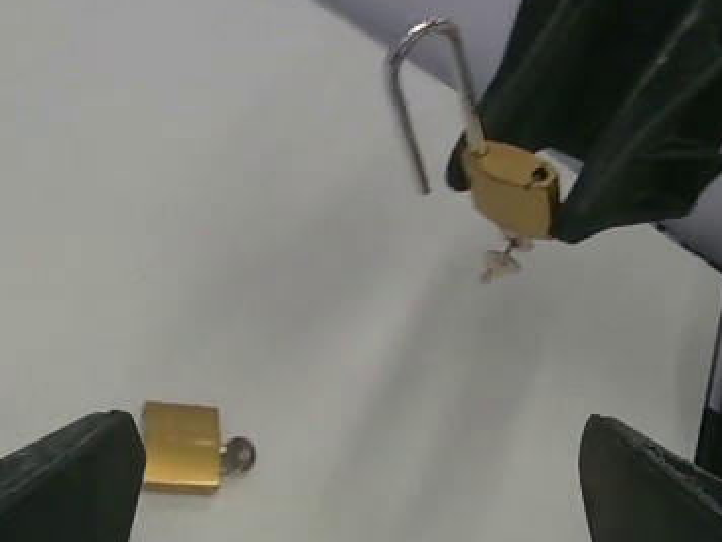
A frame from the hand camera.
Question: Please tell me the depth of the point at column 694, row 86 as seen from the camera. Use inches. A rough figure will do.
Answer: Looks like 10 inches.

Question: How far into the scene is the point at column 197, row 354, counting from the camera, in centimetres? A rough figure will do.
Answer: Its depth is about 46 centimetres.

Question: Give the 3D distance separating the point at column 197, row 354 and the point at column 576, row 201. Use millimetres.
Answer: About 285 millimetres.

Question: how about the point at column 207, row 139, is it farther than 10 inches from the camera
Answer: yep

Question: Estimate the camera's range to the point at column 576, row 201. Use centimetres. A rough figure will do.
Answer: 24 centimetres from the camera.

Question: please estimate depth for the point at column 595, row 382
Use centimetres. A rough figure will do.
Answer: It's 58 centimetres away.

